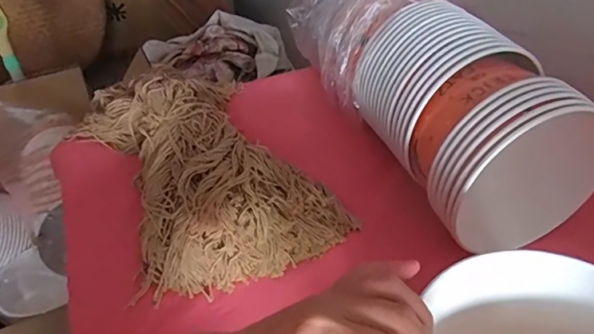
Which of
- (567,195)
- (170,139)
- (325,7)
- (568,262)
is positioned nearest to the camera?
(568,262)

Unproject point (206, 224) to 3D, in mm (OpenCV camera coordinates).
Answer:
(-88, 56, 455)

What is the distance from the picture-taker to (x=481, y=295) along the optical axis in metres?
0.32

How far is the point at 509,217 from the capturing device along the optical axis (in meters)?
0.50

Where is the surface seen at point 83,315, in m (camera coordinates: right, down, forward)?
(-0.198, 0.137, 0.435)

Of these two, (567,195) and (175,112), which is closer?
(567,195)

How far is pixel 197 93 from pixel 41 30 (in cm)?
186.1

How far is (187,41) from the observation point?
47.60 inches

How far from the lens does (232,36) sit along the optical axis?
1.14 meters

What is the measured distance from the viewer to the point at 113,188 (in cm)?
54.5

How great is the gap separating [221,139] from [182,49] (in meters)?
0.76

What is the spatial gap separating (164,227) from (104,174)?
0.476 feet

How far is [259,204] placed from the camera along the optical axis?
0.47 m

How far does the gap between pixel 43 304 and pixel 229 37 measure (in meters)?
0.70

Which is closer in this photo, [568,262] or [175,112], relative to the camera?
[568,262]

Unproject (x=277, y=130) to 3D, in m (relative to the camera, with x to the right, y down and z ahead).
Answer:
(-0.025, -0.047, 0.612)

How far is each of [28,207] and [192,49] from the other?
55.5 centimetres

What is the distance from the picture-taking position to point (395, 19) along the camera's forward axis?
0.51 metres

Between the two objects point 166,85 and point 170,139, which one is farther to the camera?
point 166,85

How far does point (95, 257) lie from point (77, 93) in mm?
946

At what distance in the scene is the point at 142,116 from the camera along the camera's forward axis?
56.6 cm

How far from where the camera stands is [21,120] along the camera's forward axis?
1.05 m

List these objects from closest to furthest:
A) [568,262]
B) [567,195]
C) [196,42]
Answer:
[568,262] → [567,195] → [196,42]
